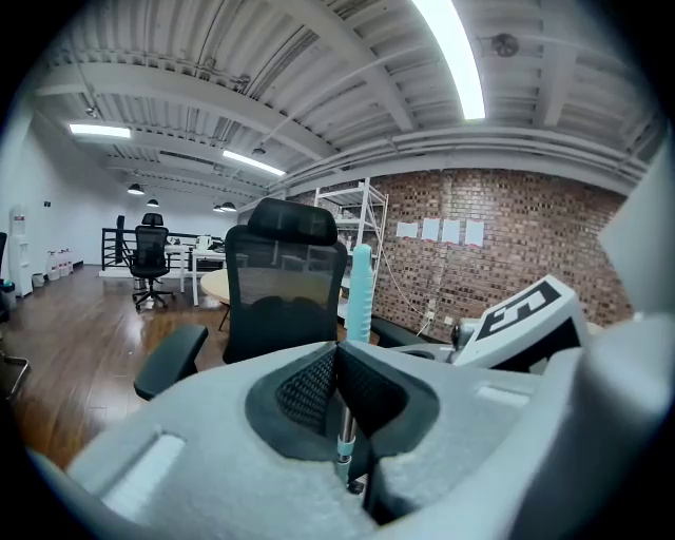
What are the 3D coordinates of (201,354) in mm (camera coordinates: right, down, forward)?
(-1189, 772, 1046)

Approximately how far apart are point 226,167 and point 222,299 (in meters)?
4.55

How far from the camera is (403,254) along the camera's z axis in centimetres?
219.1

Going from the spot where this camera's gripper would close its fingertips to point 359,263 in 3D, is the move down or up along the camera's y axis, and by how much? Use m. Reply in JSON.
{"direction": "up", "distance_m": 0.058}

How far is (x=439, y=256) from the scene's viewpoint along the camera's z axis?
1864 millimetres

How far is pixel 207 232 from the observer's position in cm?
456.8

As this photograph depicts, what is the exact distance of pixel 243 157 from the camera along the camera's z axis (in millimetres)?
2182

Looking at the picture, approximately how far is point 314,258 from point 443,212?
79.43 inches

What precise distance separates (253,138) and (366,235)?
2.92 metres

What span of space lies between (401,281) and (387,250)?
1.671 feet

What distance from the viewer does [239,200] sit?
499.8 cm

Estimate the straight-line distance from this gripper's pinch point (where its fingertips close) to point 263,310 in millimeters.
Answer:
544

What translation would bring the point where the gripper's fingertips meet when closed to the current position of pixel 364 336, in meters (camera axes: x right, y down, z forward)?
(0.020, 0.016, 0.040)

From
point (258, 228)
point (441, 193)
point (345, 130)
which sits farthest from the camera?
point (345, 130)

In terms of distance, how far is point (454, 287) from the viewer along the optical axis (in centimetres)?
173.2

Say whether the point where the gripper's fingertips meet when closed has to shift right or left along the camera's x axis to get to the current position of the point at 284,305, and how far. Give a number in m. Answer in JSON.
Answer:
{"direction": "left", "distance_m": 0.214}

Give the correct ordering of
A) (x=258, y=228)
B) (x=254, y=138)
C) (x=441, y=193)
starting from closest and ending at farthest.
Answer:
(x=258, y=228) < (x=441, y=193) < (x=254, y=138)

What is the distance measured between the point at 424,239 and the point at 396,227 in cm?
47.1

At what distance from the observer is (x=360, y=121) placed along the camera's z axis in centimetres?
189.6

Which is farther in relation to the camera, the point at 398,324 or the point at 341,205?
the point at 341,205

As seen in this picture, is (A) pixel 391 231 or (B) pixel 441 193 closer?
(B) pixel 441 193

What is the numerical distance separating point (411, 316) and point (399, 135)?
2463 mm

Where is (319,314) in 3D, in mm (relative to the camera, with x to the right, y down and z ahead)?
(-75, 201, 656)

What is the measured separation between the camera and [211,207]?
4516 mm

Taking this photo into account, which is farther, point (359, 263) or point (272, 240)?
point (272, 240)

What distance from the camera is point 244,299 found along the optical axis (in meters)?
0.54

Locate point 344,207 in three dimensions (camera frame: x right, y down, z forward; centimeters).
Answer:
(14.6, -116.7, 295.0)
